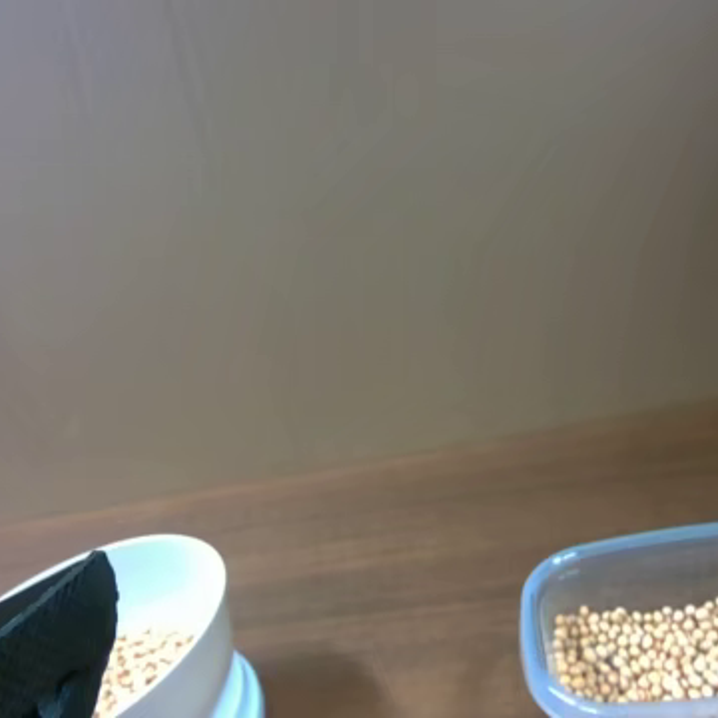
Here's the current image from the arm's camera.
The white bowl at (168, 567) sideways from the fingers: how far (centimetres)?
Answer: 17.1 centimetres to the left
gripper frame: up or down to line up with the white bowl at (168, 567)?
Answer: down
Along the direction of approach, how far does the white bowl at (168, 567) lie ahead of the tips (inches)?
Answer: about 9.8 inches
